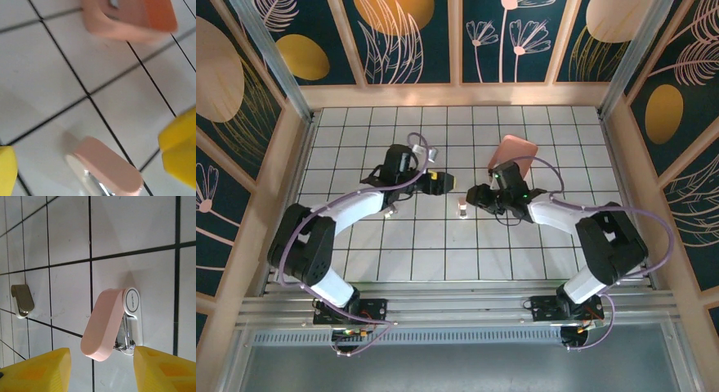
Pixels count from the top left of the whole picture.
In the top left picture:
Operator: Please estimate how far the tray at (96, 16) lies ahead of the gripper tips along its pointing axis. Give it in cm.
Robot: 19.1 cm
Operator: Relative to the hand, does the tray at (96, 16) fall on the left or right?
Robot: left
